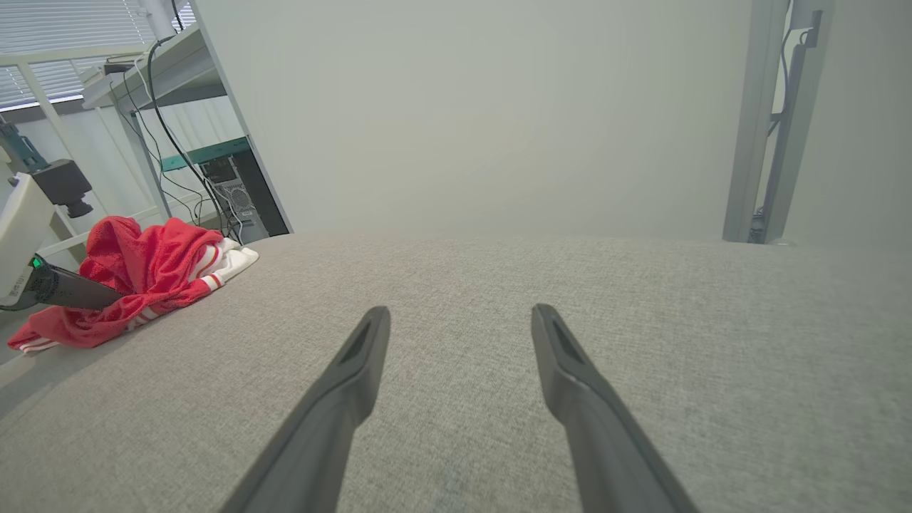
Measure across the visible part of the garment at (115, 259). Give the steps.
Physical size ~ 10.0 cm
Edges: (99, 222), (144, 324)
Size in pixels = sqrt((144 - 99)**2 + (324 - 222)**2) = 111 px
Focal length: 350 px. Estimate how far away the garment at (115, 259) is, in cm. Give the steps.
Distance from the camera = focal length * physical size / size in pixels = 350 * 10.0 / 111 = 31.5 cm
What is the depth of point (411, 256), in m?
0.325
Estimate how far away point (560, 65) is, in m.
0.483
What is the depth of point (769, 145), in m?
0.422
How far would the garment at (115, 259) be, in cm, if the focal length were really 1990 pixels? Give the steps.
Distance from the camera = focal length * physical size / size in pixels = 1990 * 10.0 / 111 = 179.3 cm
